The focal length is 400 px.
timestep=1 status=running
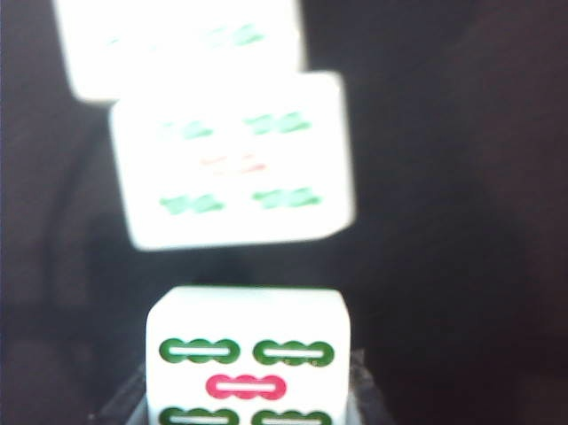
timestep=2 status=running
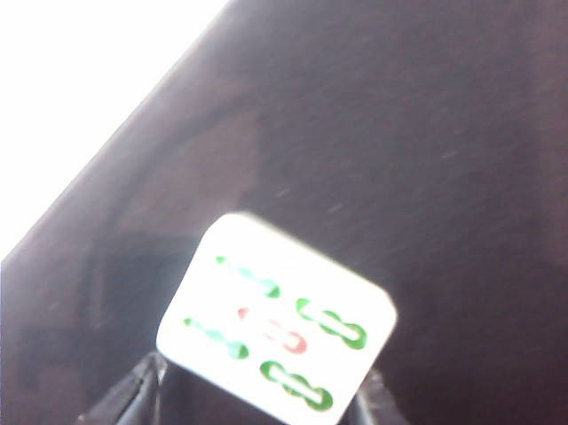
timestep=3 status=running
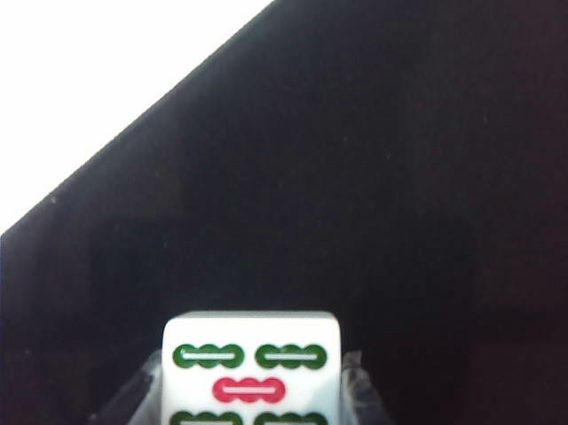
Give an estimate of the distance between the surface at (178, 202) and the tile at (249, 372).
5.4 centimeters.
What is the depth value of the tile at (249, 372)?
10.1 centimeters.
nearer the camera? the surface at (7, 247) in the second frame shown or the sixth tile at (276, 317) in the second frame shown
The sixth tile at (276, 317) in the second frame shown.
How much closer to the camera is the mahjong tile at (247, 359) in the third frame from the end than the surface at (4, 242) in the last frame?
3.5 centimeters.
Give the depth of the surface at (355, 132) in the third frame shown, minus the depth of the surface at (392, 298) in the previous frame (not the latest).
2.0 centimeters.
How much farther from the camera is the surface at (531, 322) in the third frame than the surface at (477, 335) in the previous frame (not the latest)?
2.7 centimeters.
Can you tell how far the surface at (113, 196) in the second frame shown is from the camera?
11.4 centimeters.
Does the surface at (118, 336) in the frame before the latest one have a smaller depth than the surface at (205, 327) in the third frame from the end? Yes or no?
No.
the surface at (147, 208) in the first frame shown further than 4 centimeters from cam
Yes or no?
Yes.
